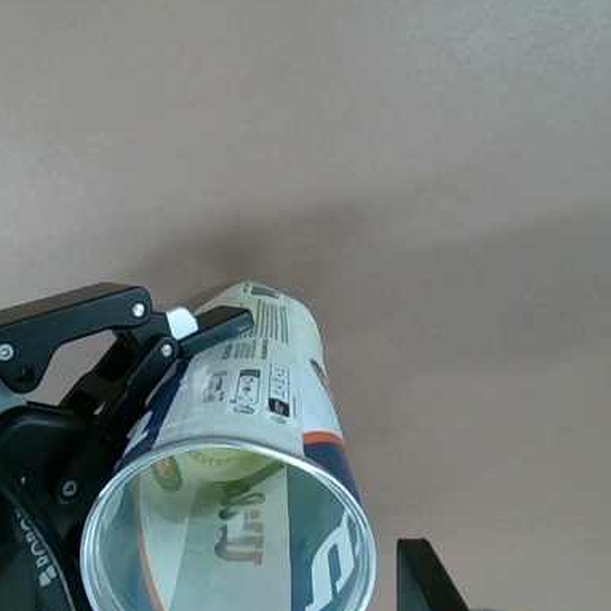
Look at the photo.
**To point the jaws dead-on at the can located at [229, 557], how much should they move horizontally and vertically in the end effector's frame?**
right: 0.1 centimetres / down: 3.4 centimetres

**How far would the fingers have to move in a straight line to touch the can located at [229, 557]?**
7.2 centimetres

